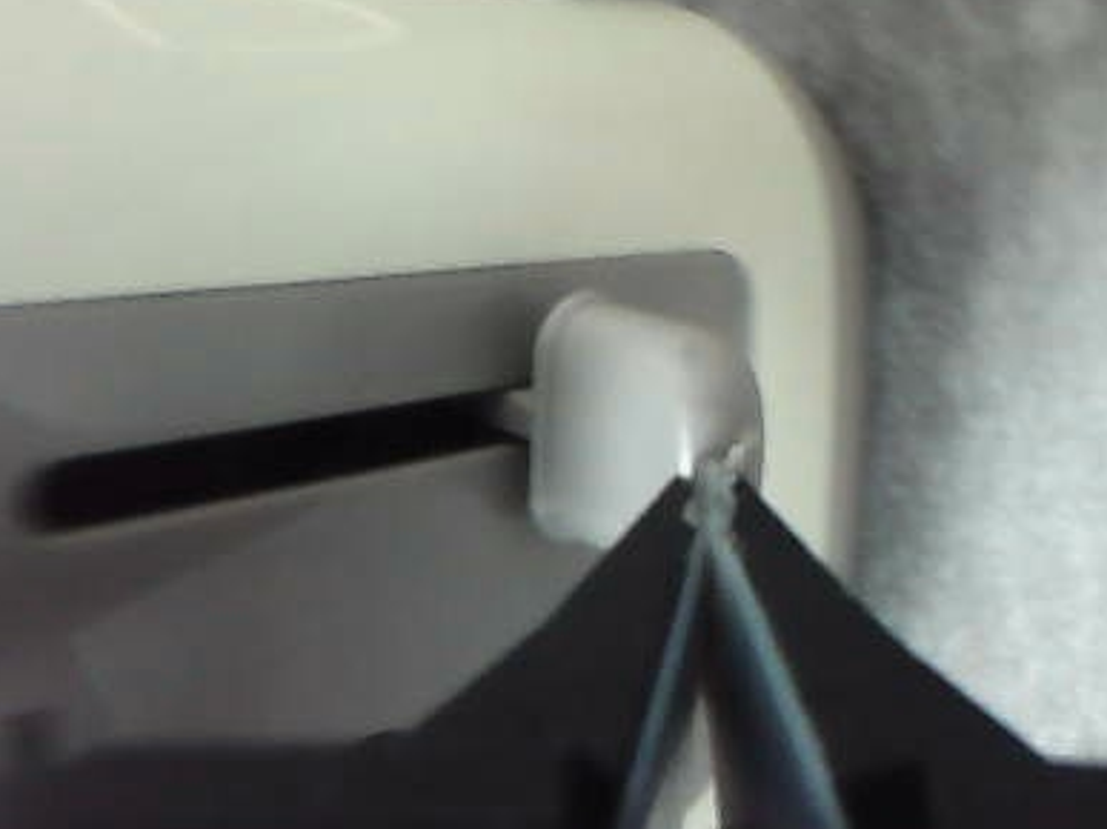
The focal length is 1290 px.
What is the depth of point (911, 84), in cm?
21.2
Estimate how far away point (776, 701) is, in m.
0.090
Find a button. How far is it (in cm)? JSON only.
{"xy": [627, 421], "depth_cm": 14.4}
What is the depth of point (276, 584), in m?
0.132
